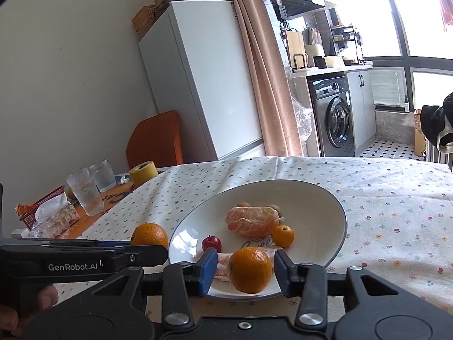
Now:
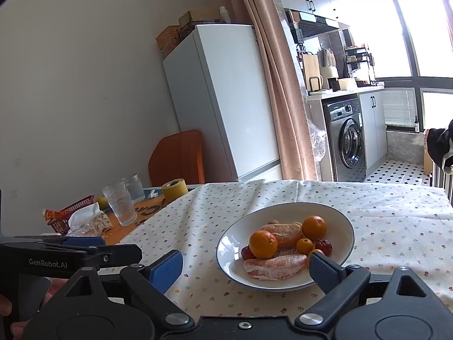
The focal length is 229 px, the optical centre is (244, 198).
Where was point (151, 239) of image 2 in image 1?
[113, 230]
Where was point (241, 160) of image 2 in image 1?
[220, 140]
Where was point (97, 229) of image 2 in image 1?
[64, 221]
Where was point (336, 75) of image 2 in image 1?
[322, 53]
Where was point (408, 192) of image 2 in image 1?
[407, 168]
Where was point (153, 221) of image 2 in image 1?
[118, 209]
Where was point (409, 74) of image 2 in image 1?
[399, 53]
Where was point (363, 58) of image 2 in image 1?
[351, 37]
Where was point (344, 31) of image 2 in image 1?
[331, 10]
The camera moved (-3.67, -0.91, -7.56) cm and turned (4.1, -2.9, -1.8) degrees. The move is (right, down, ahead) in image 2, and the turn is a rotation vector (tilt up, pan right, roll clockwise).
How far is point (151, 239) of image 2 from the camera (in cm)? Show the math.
In image 1: (113, 230)
Lens distortion: too large to triangulate
Depth ≈ 49.1 cm
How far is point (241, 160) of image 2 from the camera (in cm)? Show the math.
In image 1: (220, 140)
Lens distortion: small
Without the rotation = (220, 140) rotated by (-4.1, 2.9, 1.8) degrees = (233, 157)
Shift in x = 233 - 241 = -8 px, too small to triangulate
Depth ≈ 119.8 cm
